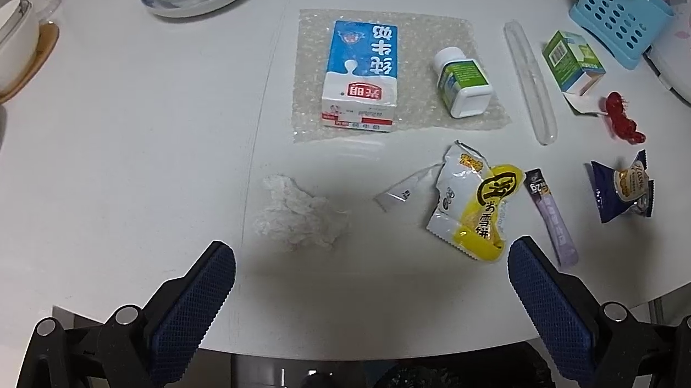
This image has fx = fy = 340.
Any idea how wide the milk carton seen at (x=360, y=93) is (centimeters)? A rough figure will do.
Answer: Around 6 cm.
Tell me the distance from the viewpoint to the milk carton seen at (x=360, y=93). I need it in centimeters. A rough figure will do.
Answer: Around 28 cm.
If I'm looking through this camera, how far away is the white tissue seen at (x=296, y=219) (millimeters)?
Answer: Around 269 mm.
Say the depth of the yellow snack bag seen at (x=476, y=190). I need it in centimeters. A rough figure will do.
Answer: Around 30 cm.
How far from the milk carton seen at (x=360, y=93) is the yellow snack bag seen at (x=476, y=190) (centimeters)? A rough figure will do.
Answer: Around 13 cm.
